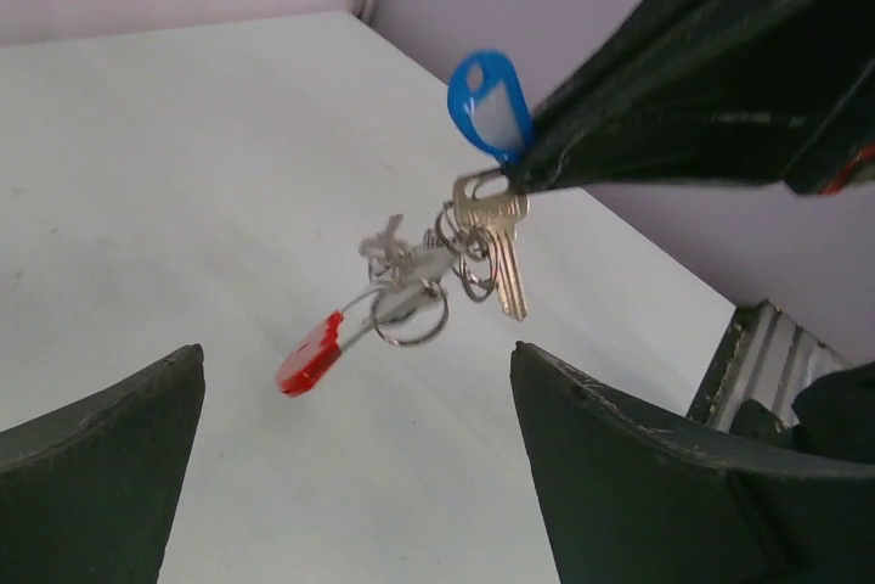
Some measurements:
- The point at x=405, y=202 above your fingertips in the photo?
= yes
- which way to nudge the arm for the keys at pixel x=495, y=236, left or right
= right
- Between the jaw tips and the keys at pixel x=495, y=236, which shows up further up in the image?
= the keys at pixel x=495, y=236
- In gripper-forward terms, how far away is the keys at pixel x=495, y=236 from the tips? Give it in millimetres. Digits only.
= 43
